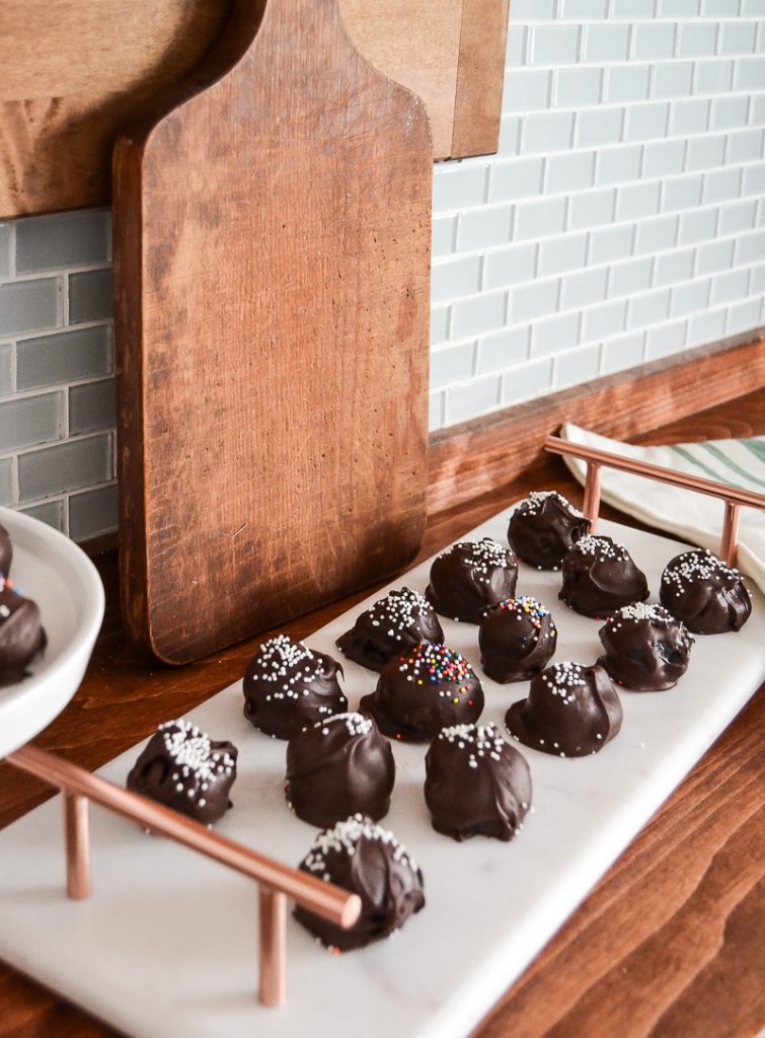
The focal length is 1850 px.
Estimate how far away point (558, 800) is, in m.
0.704
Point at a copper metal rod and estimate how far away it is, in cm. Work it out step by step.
Pixel: (189, 835)
Edge pixels: (15, 751), (358, 913)
Apparent size = √((358 - 15)² + (913 - 751)²) = 379 px
Physical size ≈ 12.0 cm
Distance = focal length · physical size / apparent size = 1850 · 12.0 / 379 = 58.6 cm
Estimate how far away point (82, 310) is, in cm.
78.1
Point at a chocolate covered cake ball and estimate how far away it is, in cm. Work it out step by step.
Pixel: (366, 878)
Edge pixels: (358, 815), (368, 944)
Apparent size = √((368 - 358)² + (944 - 815)²) = 129 px
Physical size ≈ 4.3 cm
Distance = focal length · physical size / apparent size = 1850 · 4.3 / 129 = 61.7 cm
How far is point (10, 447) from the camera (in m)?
0.777
